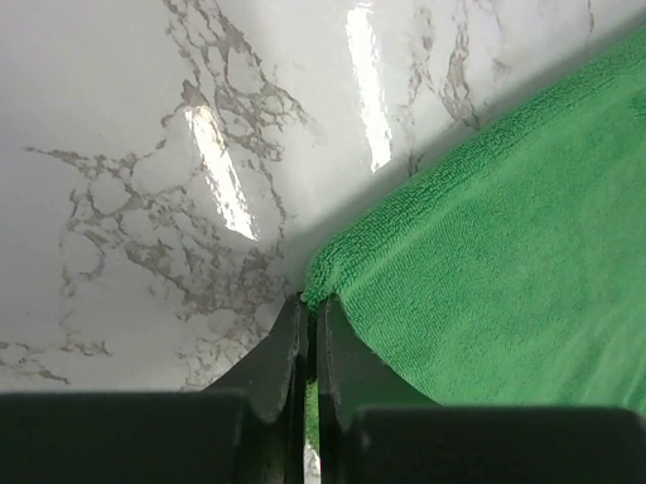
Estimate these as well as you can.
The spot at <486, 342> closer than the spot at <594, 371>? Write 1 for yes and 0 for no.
1
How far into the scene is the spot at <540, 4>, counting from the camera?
0.17 m
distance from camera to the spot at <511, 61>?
0.18 m
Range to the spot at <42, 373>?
0.12 m
